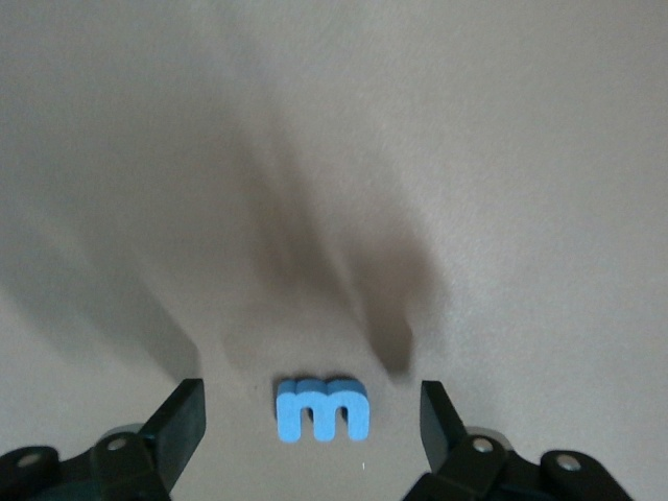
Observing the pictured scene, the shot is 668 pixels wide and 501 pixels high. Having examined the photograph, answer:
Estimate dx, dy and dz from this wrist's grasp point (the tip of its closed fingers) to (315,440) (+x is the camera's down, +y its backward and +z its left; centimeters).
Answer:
(1.5, -0.3, -0.1)

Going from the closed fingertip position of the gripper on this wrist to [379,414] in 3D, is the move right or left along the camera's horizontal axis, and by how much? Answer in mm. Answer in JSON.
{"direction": "right", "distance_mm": 27}

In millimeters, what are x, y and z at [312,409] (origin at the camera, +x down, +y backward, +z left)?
(59, -153, 9)

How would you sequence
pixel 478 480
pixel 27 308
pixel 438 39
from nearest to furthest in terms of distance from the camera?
pixel 478 480 < pixel 438 39 < pixel 27 308

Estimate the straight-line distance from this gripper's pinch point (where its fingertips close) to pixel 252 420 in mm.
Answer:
25

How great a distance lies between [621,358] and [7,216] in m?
0.233

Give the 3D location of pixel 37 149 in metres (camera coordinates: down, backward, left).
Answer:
(-0.034, -0.129, 0.097)

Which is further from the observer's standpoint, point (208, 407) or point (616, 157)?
point (208, 407)

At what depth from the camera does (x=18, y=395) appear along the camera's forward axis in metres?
0.156

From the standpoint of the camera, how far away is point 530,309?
152 mm

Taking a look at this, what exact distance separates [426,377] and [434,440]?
3.2cm

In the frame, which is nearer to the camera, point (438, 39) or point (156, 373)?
point (438, 39)

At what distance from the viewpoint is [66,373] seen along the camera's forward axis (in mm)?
154

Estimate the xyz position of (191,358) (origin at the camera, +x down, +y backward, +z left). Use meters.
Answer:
(0.039, -0.154, 0.056)

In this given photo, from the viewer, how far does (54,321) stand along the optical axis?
147mm

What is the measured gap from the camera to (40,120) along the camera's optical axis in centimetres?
12.7

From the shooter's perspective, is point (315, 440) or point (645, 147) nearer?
point (645, 147)

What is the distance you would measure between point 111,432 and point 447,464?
0.134m

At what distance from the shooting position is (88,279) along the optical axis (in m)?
0.143

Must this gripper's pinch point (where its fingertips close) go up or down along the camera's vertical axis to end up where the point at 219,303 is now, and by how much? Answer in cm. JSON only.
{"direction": "up", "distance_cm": 4.5}

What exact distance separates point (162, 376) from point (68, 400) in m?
0.039

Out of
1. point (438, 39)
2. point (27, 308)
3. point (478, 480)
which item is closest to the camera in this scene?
point (478, 480)

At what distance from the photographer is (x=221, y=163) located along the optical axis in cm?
13.2

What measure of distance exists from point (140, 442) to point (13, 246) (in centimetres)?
8.4

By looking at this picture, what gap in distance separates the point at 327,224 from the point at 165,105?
0.064m

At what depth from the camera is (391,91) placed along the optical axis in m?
0.128

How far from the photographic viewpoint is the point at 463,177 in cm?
13.7
